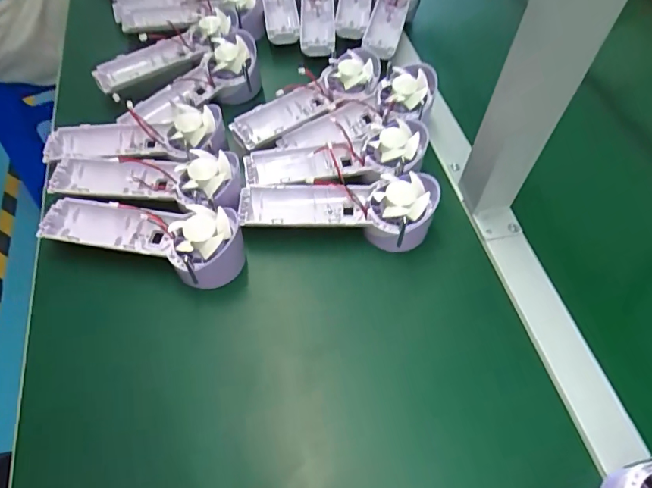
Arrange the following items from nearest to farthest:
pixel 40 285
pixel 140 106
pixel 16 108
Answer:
pixel 40 285, pixel 140 106, pixel 16 108

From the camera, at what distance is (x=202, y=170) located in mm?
402

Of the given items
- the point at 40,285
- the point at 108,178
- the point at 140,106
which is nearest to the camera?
the point at 40,285

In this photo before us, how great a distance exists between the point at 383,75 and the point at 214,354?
1.114 feet

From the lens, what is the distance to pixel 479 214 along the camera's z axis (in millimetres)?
438

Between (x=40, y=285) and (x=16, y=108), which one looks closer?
(x=40, y=285)

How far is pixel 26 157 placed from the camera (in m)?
1.216

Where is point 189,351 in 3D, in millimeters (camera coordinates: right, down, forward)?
(-121, 95, 406)

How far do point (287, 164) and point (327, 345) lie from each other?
0.181 m

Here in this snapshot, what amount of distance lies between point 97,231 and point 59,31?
23.62 inches

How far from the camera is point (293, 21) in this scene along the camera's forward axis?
629 mm

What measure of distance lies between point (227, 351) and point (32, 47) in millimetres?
816

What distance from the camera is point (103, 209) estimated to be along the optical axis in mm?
401

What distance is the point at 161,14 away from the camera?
56.1 centimetres

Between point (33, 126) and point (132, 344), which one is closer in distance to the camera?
point (132, 344)

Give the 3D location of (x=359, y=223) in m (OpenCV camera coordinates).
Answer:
(0.030, -0.019, 0.409)

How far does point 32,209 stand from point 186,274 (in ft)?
3.776

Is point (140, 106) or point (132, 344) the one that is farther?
point (140, 106)

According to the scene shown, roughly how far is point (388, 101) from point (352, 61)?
0.208ft

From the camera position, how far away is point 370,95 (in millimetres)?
495

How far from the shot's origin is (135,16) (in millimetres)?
569

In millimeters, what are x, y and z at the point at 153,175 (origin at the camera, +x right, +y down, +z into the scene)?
(-160, -63, 425)

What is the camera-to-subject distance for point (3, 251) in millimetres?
1231
